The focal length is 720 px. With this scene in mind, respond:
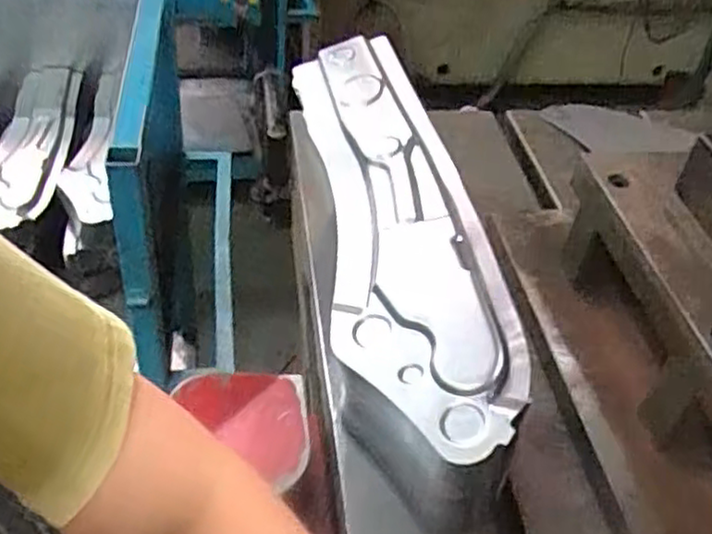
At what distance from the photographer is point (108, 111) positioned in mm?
1391

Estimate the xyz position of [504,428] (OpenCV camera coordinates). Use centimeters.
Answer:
(9.8, 10.6, 47.3)

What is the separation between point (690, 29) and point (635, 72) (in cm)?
35.8

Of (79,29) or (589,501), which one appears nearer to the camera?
(589,501)

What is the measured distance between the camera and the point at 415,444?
50.7cm

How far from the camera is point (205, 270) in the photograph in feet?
5.868

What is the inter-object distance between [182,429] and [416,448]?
223mm

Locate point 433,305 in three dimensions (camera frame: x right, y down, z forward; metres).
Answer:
(0.058, 0.029, 0.539)

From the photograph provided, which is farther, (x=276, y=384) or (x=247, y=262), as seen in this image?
(x=247, y=262)

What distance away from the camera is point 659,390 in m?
0.592

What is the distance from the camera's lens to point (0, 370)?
244mm

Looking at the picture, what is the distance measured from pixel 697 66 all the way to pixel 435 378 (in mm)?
2484

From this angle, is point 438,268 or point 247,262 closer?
point 438,268

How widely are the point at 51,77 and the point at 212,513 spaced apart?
1316 millimetres

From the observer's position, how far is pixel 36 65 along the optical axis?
142.5cm

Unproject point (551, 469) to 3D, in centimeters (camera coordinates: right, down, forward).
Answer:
(17.1, 17.8, 63.0)

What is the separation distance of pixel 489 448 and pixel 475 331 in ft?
0.293

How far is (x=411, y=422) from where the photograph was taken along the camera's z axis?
0.494 metres

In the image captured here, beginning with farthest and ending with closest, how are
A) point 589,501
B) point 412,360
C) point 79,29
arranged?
point 79,29 → point 589,501 → point 412,360

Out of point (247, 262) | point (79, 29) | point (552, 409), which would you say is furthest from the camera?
point (247, 262)

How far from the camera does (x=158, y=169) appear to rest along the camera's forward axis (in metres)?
1.718

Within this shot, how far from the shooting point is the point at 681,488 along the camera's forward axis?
1.859ft

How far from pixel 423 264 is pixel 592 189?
0.207m
